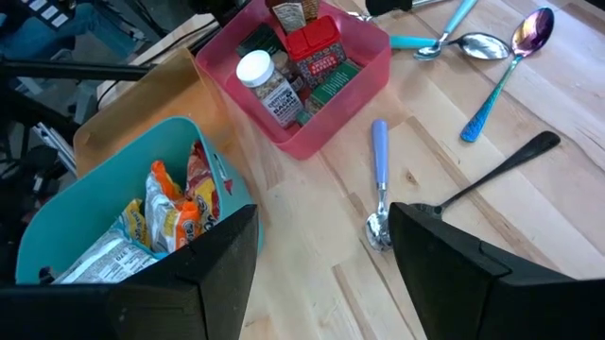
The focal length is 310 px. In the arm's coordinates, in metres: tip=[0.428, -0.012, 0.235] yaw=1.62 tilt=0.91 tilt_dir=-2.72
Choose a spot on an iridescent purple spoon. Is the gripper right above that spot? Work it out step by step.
Iridescent purple spoon: at (534, 29)
Going straight down, the gripper lands at: (414, 284)
Error right in the image ≈ 0.172 m
Error up in the image ≈ 0.259 m
Image right, in the arm's axes = (cos(yaw), sin(yaw)) = (cos(1.62), sin(1.62)) = (-0.049, 0.999)
Image up, in the arm's axes = (-sin(yaw), cos(yaw)) = (-0.999, -0.049)
Move = error right × image right + error up × image up = 0.172 × (-0.049, 0.999) + 0.259 × (-0.999, -0.049) = (-0.267, 0.159) m
Target = tip + move = (0.428, -0.012) + (-0.267, 0.159) = (0.161, 0.147) m
Length of the move = √((-0.267)² + 0.159²) = 0.311 m
Lined up (within 0.02 m)? 0.311 ≥ 0.02, so no
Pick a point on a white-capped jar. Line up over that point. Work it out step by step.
White-capped jar: at (261, 78)
Going straight down, the gripper lands at: (414, 284)
Error right in the image ≈ -0.119 m
Error up in the image ≈ 0.215 m
Image right, in the arm's axes = (cos(yaw), sin(yaw)) = (cos(1.62), sin(1.62)) = (-0.049, 0.999)
Image up, in the arm's axes = (-sin(yaw), cos(yaw)) = (-0.999, -0.049)
Move = error right × image right + error up × image up = -0.119 × (-0.049, 0.999) + 0.215 × (-0.999, -0.049) = (-0.209, -0.129) m
Target = tip + move = (0.428, -0.012) + (-0.209, -0.129) = (0.219, -0.141) m
Length of the move = √((-0.209)² + (-0.129)²) = 0.246 m
Lined up already (within 0.02 m)? 0.246 ≥ 0.02, so no
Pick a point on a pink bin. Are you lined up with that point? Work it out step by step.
Pink bin: at (299, 141)
Going straight down, the gripper lands at: (414, 284)
Error right in the image ≈ -0.097 m
Error up in the image ≈ 0.157 m
Image right, in the arm's axes = (cos(yaw), sin(yaw)) = (cos(1.62), sin(1.62)) = (-0.049, 0.999)
Image up, in the arm's axes = (-sin(yaw), cos(yaw)) = (-0.999, -0.049)
Move = error right × image right + error up × image up = -0.097 × (-0.049, 0.999) + 0.157 × (-0.999, -0.049) = (-0.152, -0.105) m
Target = tip + move = (0.428, -0.012) + (-0.152, -0.105) = (0.276, -0.117) m
Length of the move = √((-0.152)² + (-0.105)²) = 0.185 m
Lined up (within 0.02 m)? 0.185 ≥ 0.02, so no
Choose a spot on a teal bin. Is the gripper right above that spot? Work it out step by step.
Teal bin: at (74, 218)
Going straight down, the gripper lands at: (414, 284)
Error right in the image ≈ -0.405 m
Error up in the image ≈ 0.089 m
Image right, in the arm's axes = (cos(yaw), sin(yaw)) = (cos(1.62), sin(1.62)) = (-0.049, 0.999)
Image up, in the arm's axes = (-sin(yaw), cos(yaw)) = (-0.999, -0.049)
Move = error right × image right + error up × image up = -0.405 × (-0.049, 0.999) + 0.089 × (-0.999, -0.049) = (-0.069, -0.409) m
Target = tip + move = (0.428, -0.012) + (-0.069, -0.409) = (0.359, -0.421) m
Length of the move = √((-0.069)² + (-0.409)²) = 0.415 m
Lined up (within 0.02 m)? 0.415 ≥ 0.02, so no
